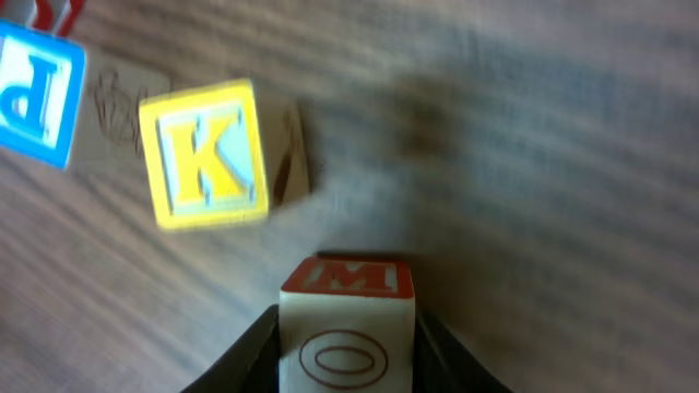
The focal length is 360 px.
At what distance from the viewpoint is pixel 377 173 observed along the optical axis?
4.00 inches

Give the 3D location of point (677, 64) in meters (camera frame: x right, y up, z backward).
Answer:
(0.079, 0.031, -0.084)

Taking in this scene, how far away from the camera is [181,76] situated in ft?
0.363

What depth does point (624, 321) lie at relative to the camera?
93 mm

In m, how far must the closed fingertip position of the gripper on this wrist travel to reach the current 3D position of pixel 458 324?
0.033

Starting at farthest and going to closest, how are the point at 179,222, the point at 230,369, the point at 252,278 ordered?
the point at 252,278, the point at 179,222, the point at 230,369

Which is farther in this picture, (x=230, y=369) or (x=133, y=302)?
(x=133, y=302)

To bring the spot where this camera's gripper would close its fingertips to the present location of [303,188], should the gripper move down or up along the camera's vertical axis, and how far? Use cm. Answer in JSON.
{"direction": "up", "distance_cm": 3.7}

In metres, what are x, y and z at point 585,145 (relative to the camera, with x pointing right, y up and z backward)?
(0.061, 0.013, -0.090)

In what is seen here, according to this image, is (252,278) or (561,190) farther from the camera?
(252,278)

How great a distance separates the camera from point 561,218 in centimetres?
9.3

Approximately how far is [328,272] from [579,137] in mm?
73

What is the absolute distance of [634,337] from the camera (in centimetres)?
9.3

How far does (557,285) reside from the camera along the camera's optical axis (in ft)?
0.312

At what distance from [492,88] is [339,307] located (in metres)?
0.068

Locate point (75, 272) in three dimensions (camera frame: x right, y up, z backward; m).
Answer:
(-0.099, -0.028, -0.128)

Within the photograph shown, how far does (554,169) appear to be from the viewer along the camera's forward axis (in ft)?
0.302

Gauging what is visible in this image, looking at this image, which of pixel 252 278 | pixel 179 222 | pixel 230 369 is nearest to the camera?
pixel 230 369

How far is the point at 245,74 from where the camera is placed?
0.107 metres

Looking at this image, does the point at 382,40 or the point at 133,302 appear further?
the point at 133,302

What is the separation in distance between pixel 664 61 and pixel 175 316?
0.159m

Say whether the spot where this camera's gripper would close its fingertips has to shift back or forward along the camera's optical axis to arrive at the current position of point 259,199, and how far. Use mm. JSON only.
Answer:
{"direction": "back", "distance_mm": 17}

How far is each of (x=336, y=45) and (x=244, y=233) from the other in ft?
0.207

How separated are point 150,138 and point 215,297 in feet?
0.195

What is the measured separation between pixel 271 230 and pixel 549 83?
0.288ft

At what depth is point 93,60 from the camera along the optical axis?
0.277 feet

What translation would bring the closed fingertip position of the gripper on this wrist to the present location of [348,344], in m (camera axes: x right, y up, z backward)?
(0.001, 0.002, 0.016)
